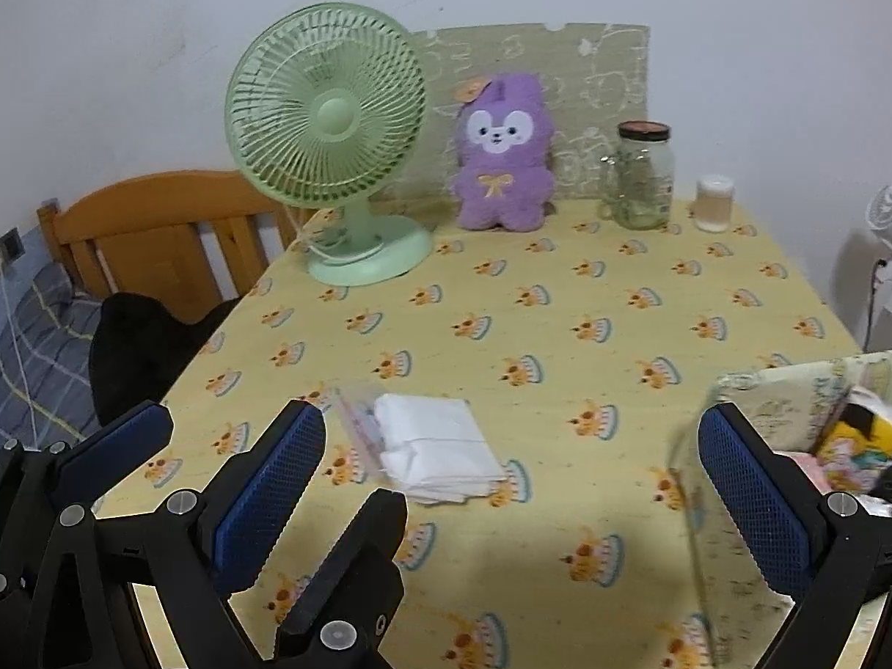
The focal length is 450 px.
Query: Would turning the camera to the right make the patterned fabric bin at pixel 785,405 drift toward the edge of the frame? Answer in JSON.
Result: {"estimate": "no"}
Query: If the arm adds an item to the left end of the row formed by the purple plush toy at pixel 504,183 and the green fan at pixel 324,100, which one does it go next to, the green fan at pixel 324,100 or the purple plush toy at pixel 504,183? Answer in JSON.
Result: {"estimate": "the green fan"}
